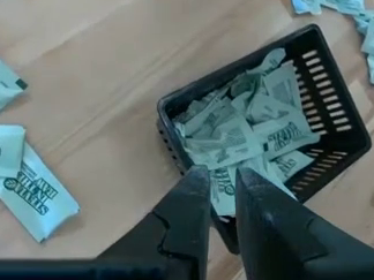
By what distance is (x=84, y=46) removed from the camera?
0.272m

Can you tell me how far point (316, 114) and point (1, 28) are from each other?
0.254 metres

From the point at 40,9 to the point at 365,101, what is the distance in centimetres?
31.9

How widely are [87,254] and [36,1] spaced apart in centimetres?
18.0

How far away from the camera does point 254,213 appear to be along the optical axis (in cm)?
8.8

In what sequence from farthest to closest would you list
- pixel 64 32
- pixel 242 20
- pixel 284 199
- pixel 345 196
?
pixel 345 196 > pixel 242 20 > pixel 64 32 > pixel 284 199

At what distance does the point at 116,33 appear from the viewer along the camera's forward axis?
0.926ft

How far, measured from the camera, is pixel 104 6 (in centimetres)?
28.0

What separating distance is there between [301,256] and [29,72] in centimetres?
24.0

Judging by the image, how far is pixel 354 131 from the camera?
0.301 m

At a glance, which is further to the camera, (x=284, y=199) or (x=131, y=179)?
(x=131, y=179)

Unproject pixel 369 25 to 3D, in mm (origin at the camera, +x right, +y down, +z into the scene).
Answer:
(194, -121, 386)

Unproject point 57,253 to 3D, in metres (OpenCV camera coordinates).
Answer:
(-0.086, 0.075, 0.253)

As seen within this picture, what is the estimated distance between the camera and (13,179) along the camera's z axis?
0.243m

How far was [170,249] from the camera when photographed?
2.45 inches

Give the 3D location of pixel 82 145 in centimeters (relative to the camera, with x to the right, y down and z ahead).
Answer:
(-7.4, 0.4, 26.5)

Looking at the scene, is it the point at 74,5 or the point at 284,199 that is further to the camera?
the point at 74,5

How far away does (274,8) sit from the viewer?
34.7cm

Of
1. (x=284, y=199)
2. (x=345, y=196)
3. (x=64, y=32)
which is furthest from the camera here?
(x=345, y=196)

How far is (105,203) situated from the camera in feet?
0.881

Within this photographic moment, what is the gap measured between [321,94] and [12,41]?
24.2cm

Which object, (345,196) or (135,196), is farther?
(345,196)

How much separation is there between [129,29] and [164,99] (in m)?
0.085
